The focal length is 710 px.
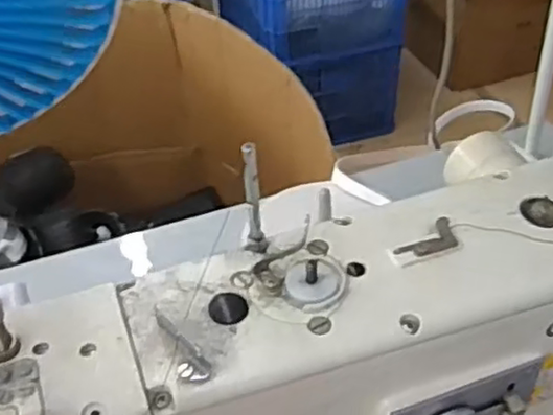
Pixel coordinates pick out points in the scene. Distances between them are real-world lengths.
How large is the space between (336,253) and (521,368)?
0.436 ft

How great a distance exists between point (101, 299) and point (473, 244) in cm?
20.7

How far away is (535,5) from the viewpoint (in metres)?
2.265

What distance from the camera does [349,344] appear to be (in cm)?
35.3

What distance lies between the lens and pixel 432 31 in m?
2.445

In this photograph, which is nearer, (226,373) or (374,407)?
(226,373)

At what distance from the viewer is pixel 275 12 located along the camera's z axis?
5.844 feet

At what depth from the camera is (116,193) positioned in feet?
4.749

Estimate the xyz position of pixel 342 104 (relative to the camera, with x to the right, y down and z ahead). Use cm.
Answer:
(19.0, -29.4, 202.7)

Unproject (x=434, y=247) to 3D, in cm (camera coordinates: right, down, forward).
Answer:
(8.9, 2.3, 39.6)

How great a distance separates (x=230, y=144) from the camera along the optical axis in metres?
1.409

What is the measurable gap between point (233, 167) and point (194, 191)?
0.107 meters

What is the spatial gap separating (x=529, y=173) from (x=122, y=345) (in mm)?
269

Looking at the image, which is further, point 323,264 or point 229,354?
point 323,264

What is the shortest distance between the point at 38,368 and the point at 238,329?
0.321 ft

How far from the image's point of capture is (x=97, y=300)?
379 mm

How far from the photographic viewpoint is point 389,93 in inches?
81.18

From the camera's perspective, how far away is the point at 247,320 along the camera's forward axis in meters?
0.365

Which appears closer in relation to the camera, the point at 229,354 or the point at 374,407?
the point at 229,354

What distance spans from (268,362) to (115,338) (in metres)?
0.078

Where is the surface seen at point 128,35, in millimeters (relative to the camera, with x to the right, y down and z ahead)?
(-264, -308, 1298)
